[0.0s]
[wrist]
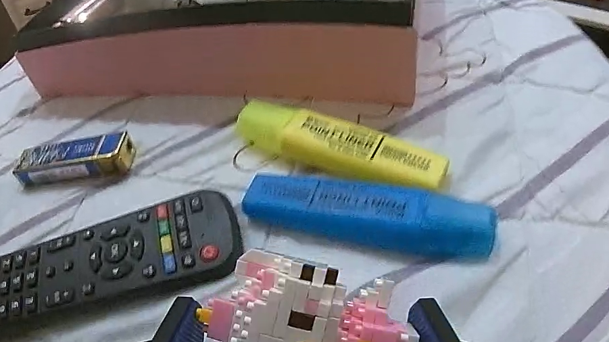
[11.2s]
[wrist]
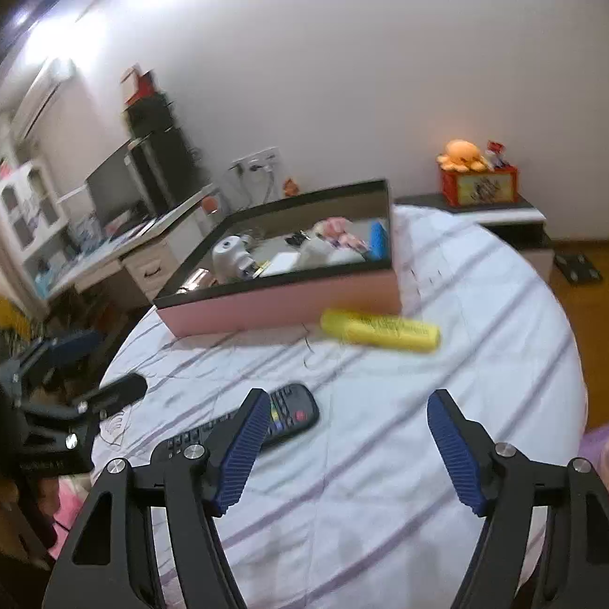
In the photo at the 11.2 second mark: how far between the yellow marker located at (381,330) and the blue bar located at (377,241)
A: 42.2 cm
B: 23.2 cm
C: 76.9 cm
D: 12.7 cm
D
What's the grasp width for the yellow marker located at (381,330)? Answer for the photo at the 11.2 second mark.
2.8 cm
